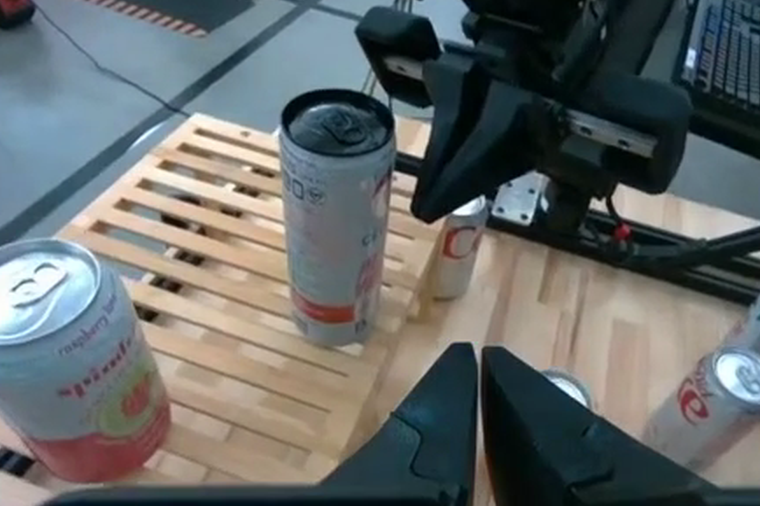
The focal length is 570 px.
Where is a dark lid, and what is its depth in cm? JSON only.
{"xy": [338, 123], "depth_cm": 27.0}
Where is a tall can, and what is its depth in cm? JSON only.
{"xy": [42, 328], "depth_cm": 21.0}
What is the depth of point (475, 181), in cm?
28.8
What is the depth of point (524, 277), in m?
0.66
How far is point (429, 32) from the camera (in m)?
0.32
